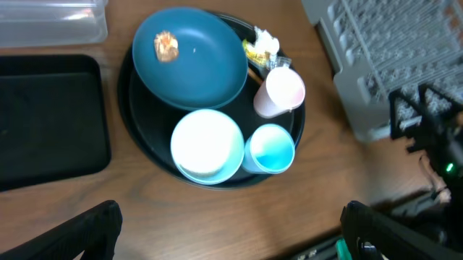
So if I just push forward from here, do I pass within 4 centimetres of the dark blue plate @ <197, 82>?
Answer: no
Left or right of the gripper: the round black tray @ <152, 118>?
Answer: left
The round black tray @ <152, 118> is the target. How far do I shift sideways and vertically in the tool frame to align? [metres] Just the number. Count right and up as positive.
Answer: -0.139, -0.086
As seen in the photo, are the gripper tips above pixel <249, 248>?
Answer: yes
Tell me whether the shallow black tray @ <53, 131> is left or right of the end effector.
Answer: left
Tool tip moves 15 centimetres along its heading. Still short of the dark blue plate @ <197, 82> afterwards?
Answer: yes
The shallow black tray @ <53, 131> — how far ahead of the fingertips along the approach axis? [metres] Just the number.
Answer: 0.241
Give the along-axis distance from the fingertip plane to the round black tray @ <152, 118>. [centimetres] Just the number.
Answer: 29.9
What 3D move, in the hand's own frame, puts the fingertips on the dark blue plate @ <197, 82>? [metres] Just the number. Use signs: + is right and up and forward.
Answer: -0.069, -0.043, 0.369
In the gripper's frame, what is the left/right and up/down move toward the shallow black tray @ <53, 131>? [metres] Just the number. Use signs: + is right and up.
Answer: -0.269, -0.082
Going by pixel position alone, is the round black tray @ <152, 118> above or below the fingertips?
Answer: above
